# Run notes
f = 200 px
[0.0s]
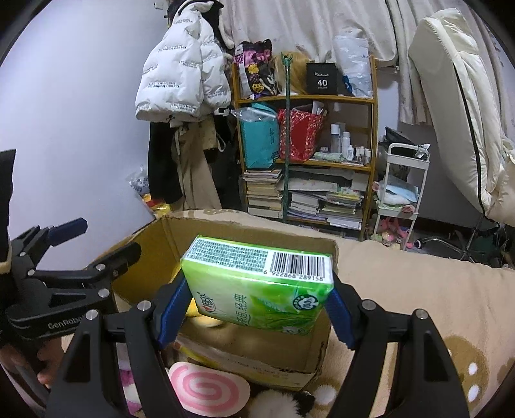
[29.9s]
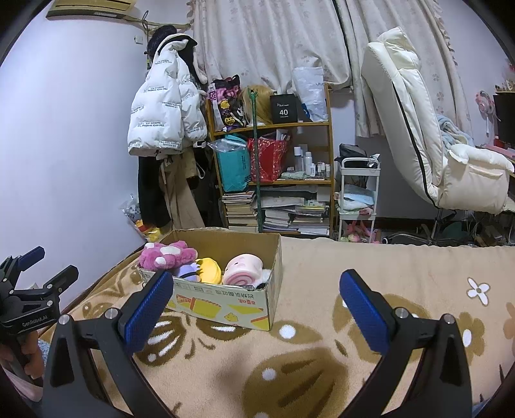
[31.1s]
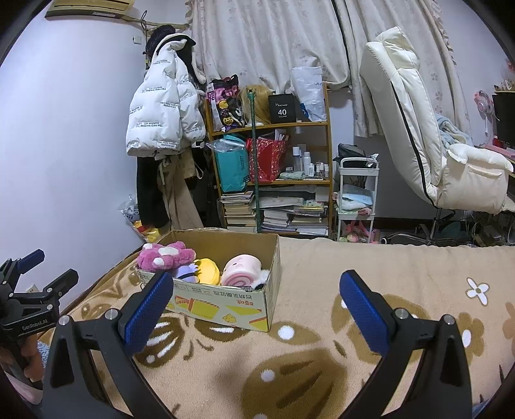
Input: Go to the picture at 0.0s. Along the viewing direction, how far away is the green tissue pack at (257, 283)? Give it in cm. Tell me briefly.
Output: The depth is 8.6 cm.
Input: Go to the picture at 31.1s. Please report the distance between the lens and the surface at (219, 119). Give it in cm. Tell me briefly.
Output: 103.0 cm.
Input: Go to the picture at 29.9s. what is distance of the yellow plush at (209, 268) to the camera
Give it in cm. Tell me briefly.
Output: Around 37.8 cm.
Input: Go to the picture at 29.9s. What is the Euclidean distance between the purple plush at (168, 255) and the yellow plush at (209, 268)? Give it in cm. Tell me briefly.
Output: It comes to 9.3 cm.
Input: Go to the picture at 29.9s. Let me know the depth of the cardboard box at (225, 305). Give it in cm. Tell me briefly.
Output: 27.9 cm from the camera.
